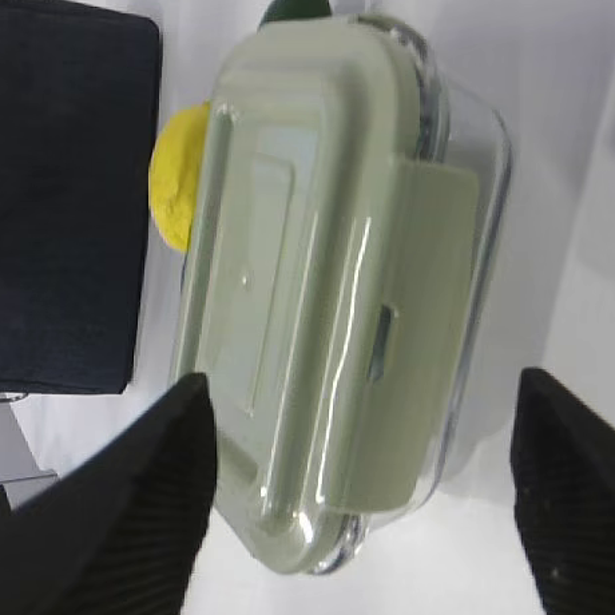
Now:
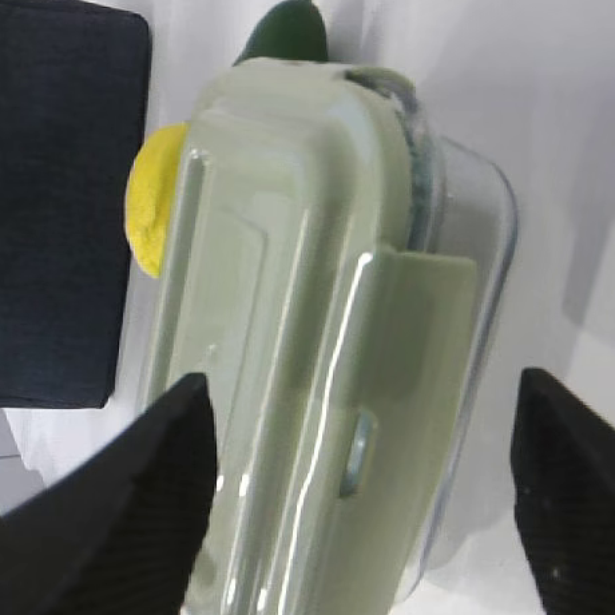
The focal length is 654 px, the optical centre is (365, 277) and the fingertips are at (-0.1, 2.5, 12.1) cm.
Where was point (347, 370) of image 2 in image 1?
[370, 270]
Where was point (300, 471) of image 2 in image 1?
[331, 368]
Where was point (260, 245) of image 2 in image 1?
[287, 178]
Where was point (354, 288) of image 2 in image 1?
[375, 196]
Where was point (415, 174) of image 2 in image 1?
[423, 103]
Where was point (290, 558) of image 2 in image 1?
[327, 440]
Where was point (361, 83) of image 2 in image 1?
[373, 25]
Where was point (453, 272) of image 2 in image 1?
[459, 180]
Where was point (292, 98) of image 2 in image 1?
[312, 46]
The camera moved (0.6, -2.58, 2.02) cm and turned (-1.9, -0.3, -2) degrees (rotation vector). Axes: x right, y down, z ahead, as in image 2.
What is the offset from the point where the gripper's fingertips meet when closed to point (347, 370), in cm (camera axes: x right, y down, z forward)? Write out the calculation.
In image 1: (370, 270)
Lens distortion: small
Without the rotation = (370, 270) rotated by (1.9, 0.3, 2) degrees = (374, 249)
Parallax in y = 249 - 370 = -121 px
Pixels from centre = 249 - 277 = -28 px
Depth = (focal length * move down - pixels from centre * move ahead) / parallax = (654 * (-2.58) - (-28) * 2.02) / (-121) = (-1687.32 - (-56.56)) / (-121) = -1630.76 / (-121) = 13.5 cm
Right of the camera = (x - centre x) * depth / focal length = (347 - 365) * 13.5 / 654 = -0.4 cm
Down from the camera = (y - centre y) * depth / focal length = (370 - 277) * 13.5 / 654 = 1.9 cm
From the fingertips = (right, down, depth) - fingertips = (-0.4, 1.9, 13.5) - (-0.1, 2.5, 12.1) = (-0.3, -0.6, 1.4) cm
Is that point where the fingertips would close? no
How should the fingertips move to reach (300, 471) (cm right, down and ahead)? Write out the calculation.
In image 1: (331, 368)
Lens distortion: small
Without the rotation = (331, 368) rotated by (1.9, 0.3, 2) degrees = (332, 345)
Parallax in y = 345 - 471 = -126 px
Pixels from centre = 345 - 277 = 68 px
Depth = (focal length * move down - pixels from centre * move ahead) / parallax = (654 * (-2.58) - 68 * 2.02) / (-126) = (-1687.32 - 137.36) / (-126) = -1824.68 / (-126) = 14.5 cm
Right of the camera = (x - centre x) * depth / focal length = (300 - 365) * 14.5 / 654 = -1.4 cm
Down from the camera = (y - centre y) * depth / focal length = (471 - 277) * 14.5 / 654 = 4.3 cm
From the fingertips = (right, down, depth) - fingertips = (-1.4, 4.3, 14.5) - (-0.1, 2.5, 12.1) = (-1.3, 1.8, 2.4) cm
Is that point where the fingertips would close? no
